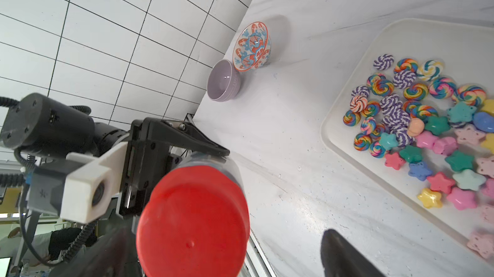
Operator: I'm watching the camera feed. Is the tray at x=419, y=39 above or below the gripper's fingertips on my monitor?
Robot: above
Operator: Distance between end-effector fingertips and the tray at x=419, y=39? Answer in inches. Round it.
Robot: 16in
